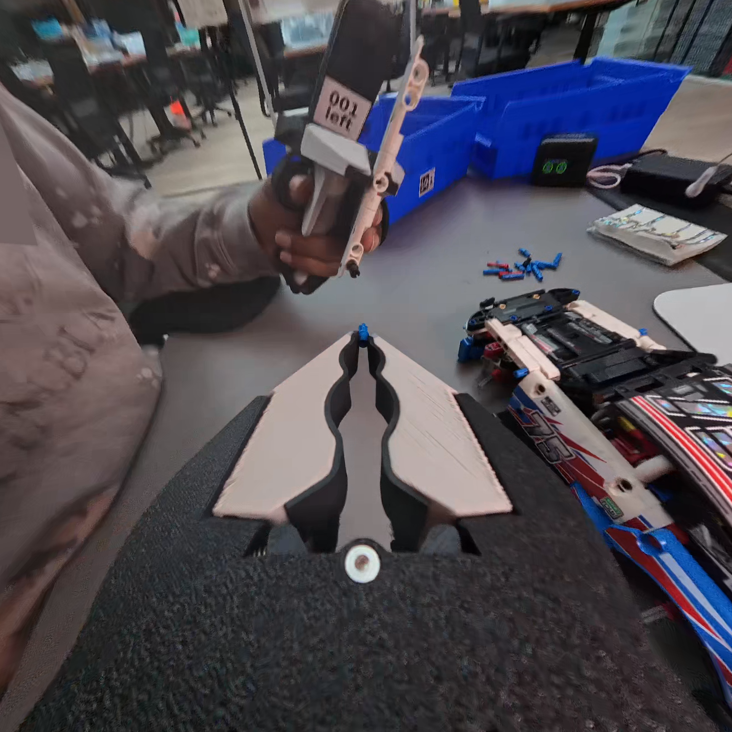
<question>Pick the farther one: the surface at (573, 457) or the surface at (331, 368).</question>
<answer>The surface at (573, 457)</answer>
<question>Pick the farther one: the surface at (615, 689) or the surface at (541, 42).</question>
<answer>The surface at (541, 42)</answer>
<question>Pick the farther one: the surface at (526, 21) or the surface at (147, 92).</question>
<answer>The surface at (147, 92)</answer>
